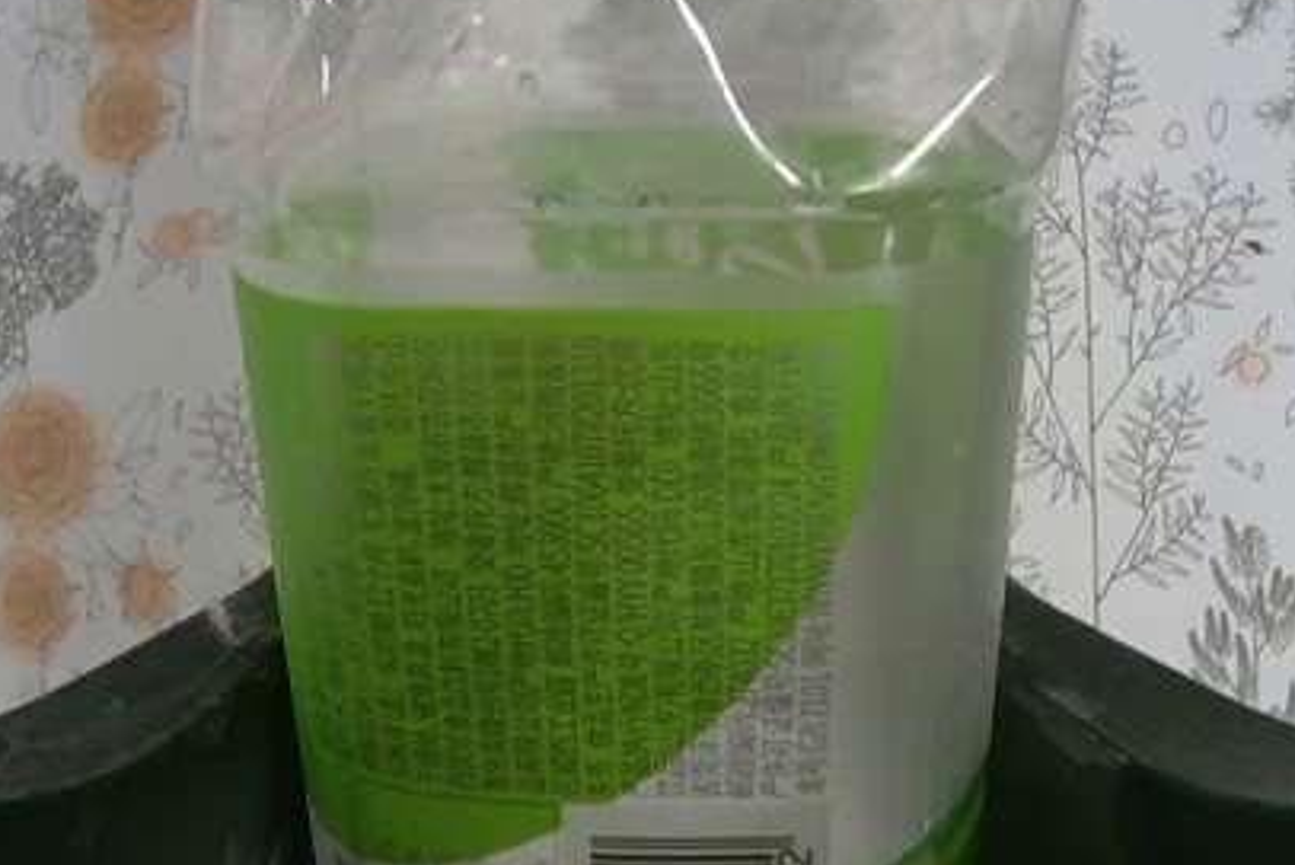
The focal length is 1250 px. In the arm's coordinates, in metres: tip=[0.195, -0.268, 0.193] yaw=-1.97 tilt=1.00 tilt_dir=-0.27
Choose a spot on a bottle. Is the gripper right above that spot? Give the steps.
Bottle: pixel (680, 378)
Where the gripper would land: (646, 520)
Error right in the image: about 0.019 m
Error up in the image: about 0.008 m
Image right, in the arm's axes = (cos(yaw), sin(yaw)) = (cos(-1.97), sin(-1.97)) = (-0.389, -0.921)
Image up, in the arm's axes = (-sin(yaw), cos(yaw)) = (0.921, -0.389)
Move = error right * image right + error up * image up = 0.019 * (-0.389, -0.921) + 0.008 * (0.921, -0.389) = (0.000, -0.021) m
New position = tip + move = (0.195, -0.268) + (0.000, -0.021) = (0.195, -0.289) m
Distance to move = sqrt(0.000^2 + (-0.021)^2) = 0.021 m
Lined up (within 0.02 m)? 0.021 >= 0.02, so no
